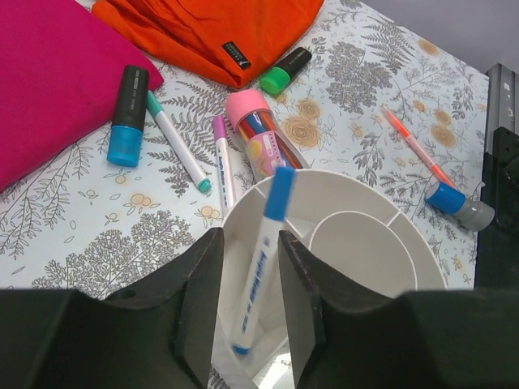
**Question:** Let's figure out how wide the blue cap seen at (x=278, y=198) is. Answer in millimetres.
**Answer:** 11 millimetres

**Question:** Work out how far the blue-capped marker seen at (x=263, y=262) is from the camera's viewpoint. Answer in millimetres.
**Answer:** 178 millimetres

**Question:** Next: overall length of the blue cap seen at (x=278, y=198). Answer in millimetres.
**Answer:** 29 millimetres

**Question:** Where along the depth axis is the green-capped marker seen at (x=284, y=72), counting from the camera in millimetres?
**Answer:** 382 millimetres

